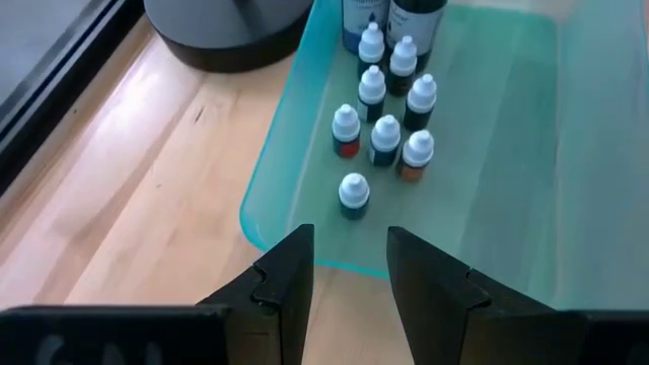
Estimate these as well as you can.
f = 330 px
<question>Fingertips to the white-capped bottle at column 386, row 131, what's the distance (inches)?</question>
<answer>4.2 inches</answer>
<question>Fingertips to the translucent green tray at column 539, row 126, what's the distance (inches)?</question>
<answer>7.8 inches</answer>
